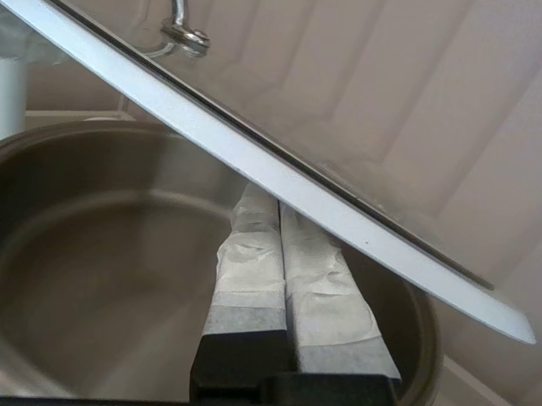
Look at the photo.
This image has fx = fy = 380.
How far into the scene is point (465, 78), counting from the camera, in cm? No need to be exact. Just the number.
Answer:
36
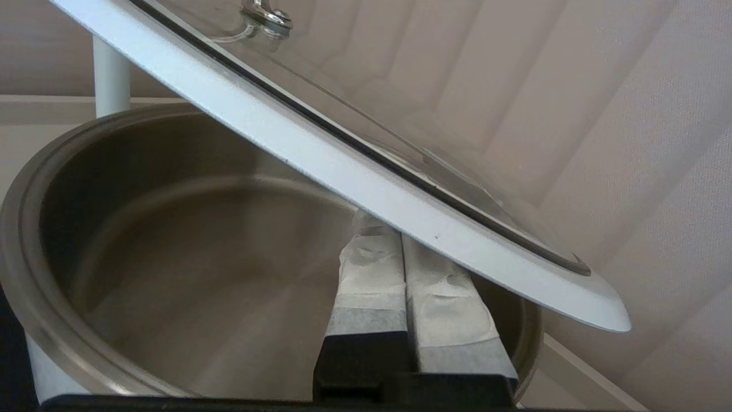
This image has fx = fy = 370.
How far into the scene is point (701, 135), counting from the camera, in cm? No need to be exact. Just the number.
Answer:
29
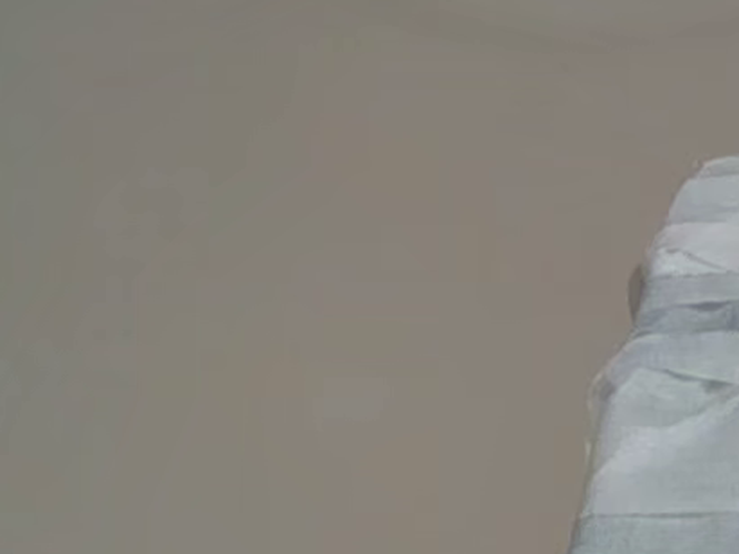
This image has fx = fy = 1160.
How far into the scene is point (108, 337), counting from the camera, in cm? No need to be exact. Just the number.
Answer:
29
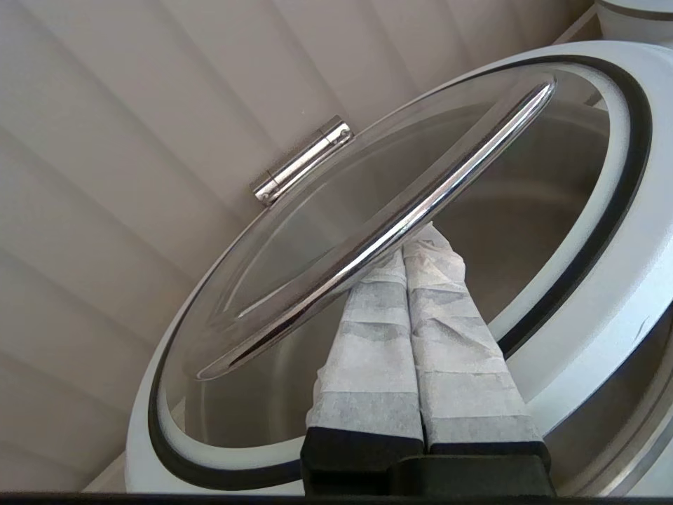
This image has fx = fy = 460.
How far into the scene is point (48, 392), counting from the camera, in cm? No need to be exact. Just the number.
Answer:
44
